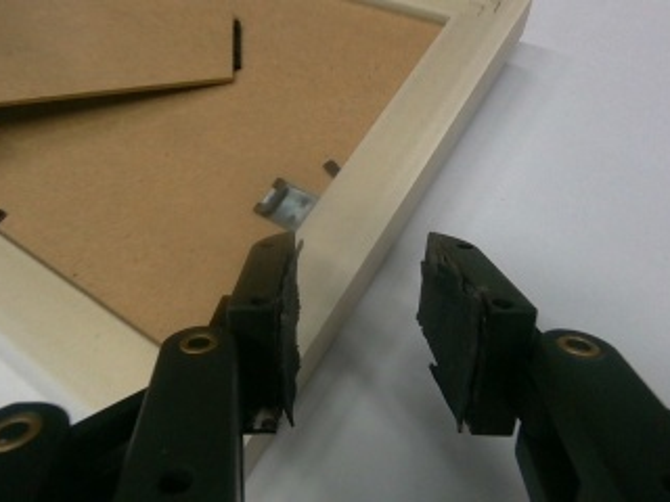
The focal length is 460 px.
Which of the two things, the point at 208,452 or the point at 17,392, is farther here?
the point at 17,392

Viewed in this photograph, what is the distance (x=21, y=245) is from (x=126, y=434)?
112 mm

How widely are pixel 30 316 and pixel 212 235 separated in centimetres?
5.5

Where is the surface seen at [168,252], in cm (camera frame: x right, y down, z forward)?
(-5.0, 0.0, 13.5)

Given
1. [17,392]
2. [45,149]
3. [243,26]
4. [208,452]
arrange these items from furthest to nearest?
[243,26]
[45,149]
[17,392]
[208,452]

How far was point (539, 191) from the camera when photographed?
16.4 cm

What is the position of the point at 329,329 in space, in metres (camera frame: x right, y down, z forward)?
(-0.001, 0.020, 0.115)

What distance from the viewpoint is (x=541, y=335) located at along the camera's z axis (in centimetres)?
7.4

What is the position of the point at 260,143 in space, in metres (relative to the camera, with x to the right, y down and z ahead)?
(-0.027, -0.039, 0.164)

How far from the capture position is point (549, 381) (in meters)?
0.065

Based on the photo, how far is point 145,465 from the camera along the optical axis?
0.158 feet

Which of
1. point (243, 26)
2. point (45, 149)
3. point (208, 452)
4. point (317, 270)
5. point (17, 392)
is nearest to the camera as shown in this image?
point (208, 452)

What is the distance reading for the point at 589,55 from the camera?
19.8 centimetres

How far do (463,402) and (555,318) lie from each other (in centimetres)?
7.4

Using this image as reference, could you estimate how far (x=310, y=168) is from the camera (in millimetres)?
156

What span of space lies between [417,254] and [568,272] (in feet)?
0.155

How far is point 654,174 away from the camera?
0.537 ft

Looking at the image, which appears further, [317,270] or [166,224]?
[166,224]

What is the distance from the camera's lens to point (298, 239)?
123mm

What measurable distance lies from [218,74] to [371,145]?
0.074m

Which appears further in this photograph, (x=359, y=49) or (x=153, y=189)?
(x=359, y=49)

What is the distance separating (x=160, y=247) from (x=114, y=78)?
0.271ft

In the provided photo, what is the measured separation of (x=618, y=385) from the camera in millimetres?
62
